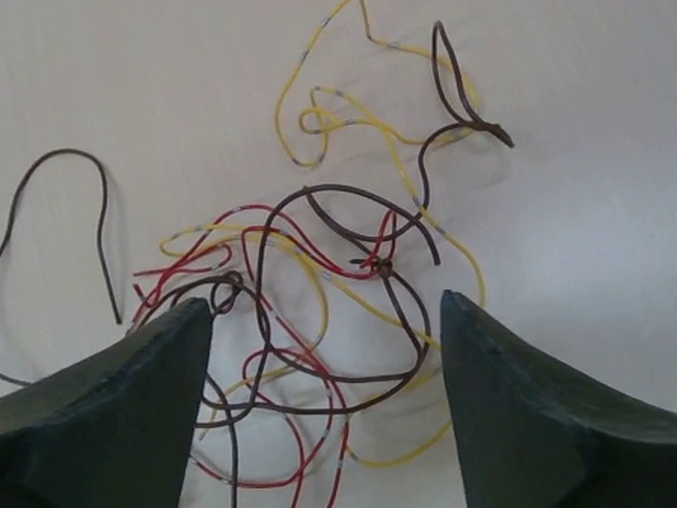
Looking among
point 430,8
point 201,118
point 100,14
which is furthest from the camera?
point 100,14

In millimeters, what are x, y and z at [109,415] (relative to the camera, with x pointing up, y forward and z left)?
(-24, 89, 34)

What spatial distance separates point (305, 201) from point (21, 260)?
5.33 inches

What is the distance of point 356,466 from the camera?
0.715 feet

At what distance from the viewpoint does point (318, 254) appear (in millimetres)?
232

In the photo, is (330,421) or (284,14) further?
(284,14)

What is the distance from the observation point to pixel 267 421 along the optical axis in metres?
0.23

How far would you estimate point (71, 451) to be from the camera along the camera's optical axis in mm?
78

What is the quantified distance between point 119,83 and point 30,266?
0.09 meters

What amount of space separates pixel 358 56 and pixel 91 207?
133 millimetres

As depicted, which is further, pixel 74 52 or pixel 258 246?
pixel 74 52

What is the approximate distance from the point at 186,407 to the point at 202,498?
0.12 m

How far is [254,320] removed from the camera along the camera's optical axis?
23.6 centimetres

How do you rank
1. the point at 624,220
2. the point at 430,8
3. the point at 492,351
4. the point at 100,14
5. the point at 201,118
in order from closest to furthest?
1. the point at 492,351
2. the point at 624,220
3. the point at 430,8
4. the point at 201,118
5. the point at 100,14

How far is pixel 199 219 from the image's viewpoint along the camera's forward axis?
248 millimetres

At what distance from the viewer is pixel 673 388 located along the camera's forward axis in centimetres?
19.5

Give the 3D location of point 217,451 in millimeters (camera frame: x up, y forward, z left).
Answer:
(-76, 232, 46)

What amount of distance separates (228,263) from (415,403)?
92mm

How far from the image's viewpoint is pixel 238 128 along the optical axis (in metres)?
0.25

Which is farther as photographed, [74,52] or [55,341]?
[74,52]

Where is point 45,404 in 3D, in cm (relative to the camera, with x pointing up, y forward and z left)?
(-2.1, 8.3, 4.1)

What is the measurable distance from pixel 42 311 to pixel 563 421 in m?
0.24

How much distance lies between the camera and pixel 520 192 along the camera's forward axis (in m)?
0.22
